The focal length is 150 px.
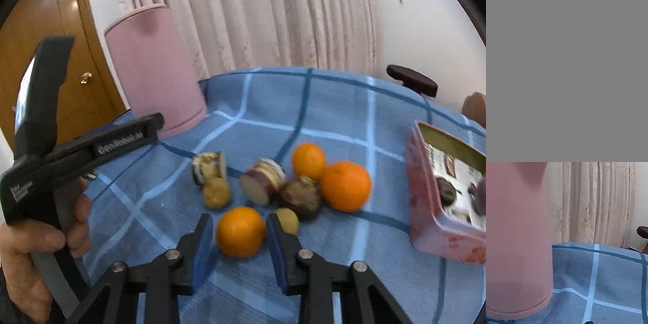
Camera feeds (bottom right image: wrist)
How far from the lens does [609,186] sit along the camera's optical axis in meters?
1.64

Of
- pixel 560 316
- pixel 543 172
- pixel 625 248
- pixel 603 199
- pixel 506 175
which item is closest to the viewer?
pixel 506 175

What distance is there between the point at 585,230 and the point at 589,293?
110.8 cm

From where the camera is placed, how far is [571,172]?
1184 mm

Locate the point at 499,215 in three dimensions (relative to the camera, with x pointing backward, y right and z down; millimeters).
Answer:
(-143, -66, -31)

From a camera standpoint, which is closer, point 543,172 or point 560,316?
point 543,172

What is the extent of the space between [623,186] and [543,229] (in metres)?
2.06

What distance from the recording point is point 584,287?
26.7cm

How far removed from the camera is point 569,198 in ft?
3.88

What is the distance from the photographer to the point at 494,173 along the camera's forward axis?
0.412 feet

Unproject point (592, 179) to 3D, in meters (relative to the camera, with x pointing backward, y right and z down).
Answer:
(-1.304, 0.254, -0.598)

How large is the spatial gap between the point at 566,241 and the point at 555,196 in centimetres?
41.7

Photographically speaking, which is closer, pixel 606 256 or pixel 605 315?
pixel 605 315

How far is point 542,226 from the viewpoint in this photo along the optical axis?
0.601 ft

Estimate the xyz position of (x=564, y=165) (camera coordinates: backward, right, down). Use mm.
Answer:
(-1073, 16, -611)

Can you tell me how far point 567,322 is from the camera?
0.18 metres

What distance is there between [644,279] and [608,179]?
5.013 feet

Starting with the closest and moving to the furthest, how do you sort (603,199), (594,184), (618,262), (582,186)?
1. (618,262)
2. (582,186)
3. (594,184)
4. (603,199)

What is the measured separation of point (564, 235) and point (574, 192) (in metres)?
0.38

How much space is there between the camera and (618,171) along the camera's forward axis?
1.75 meters

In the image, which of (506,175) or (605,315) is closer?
(506,175)

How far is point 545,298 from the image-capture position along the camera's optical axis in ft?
0.70

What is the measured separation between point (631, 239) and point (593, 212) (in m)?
1.41
